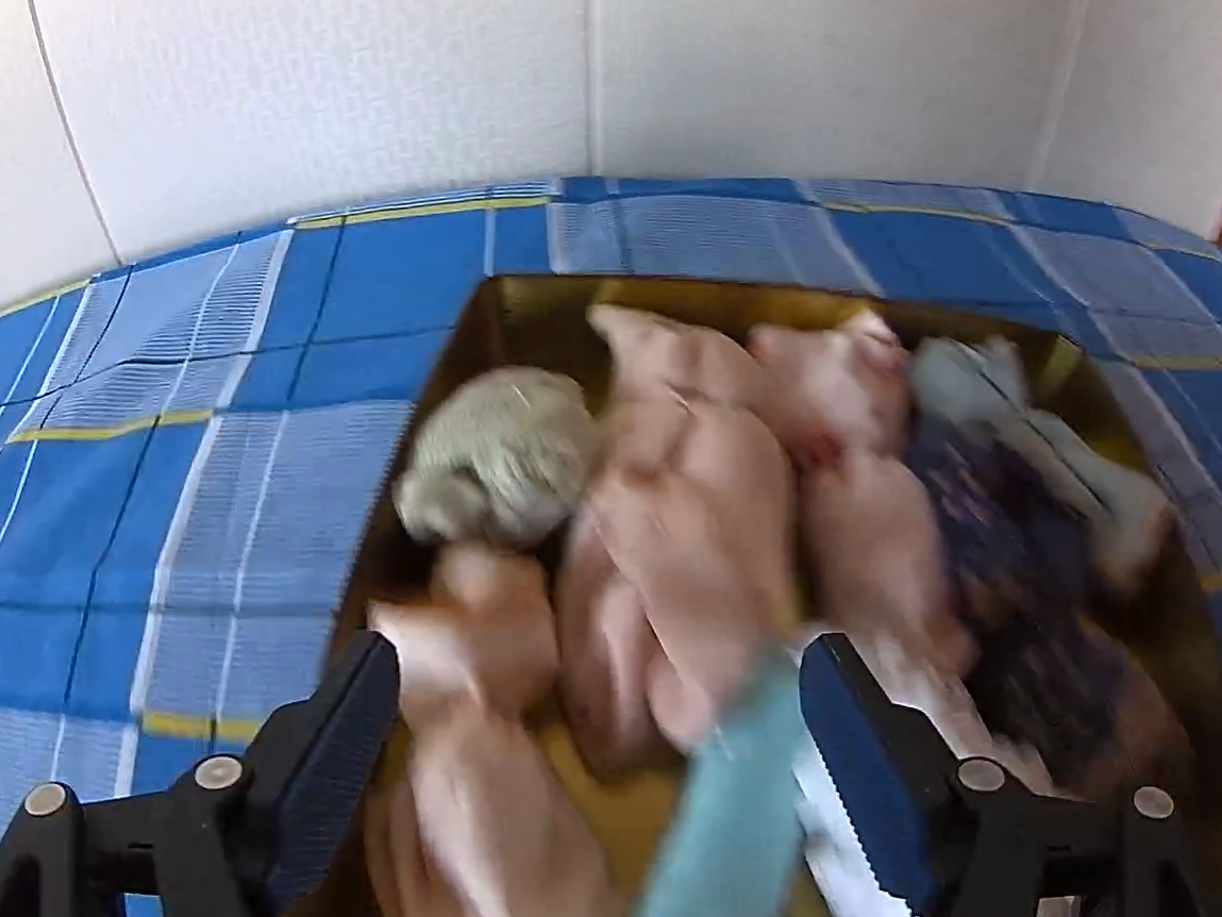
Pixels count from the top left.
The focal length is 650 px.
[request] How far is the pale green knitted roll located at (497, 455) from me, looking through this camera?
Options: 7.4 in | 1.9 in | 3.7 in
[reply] 7.4 in
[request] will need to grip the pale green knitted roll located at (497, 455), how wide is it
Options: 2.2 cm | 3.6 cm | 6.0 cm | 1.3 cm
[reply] 6.0 cm
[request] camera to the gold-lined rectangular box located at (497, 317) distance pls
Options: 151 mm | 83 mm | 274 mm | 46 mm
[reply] 274 mm
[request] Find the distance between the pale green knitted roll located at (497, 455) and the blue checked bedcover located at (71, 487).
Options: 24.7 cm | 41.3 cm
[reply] 24.7 cm
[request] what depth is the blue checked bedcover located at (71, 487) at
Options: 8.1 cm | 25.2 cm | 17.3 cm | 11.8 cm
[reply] 25.2 cm
